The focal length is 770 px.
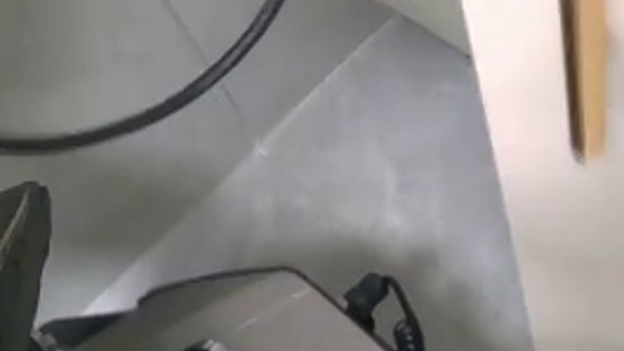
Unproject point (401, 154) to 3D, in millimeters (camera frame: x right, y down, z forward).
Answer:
(105, -25, 920)

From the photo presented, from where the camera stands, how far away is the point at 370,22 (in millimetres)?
1012

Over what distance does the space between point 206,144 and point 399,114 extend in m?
0.24

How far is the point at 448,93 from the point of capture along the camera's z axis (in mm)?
935

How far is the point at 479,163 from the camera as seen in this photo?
2.893 ft

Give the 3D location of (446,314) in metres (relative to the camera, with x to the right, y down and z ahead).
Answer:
(0.141, 0.147, 0.811)

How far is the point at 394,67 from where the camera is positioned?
981 millimetres

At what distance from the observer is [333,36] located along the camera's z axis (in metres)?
0.99

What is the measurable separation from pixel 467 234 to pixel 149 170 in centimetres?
38.2

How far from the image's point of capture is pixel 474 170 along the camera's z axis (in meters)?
0.88

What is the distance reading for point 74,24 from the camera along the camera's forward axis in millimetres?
779

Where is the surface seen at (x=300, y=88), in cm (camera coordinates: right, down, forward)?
(-1.6, -11.2, 100.9)

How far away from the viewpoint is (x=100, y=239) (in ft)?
3.14

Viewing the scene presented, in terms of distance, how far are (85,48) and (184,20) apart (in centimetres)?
11.4

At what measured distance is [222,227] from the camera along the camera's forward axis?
962 mm
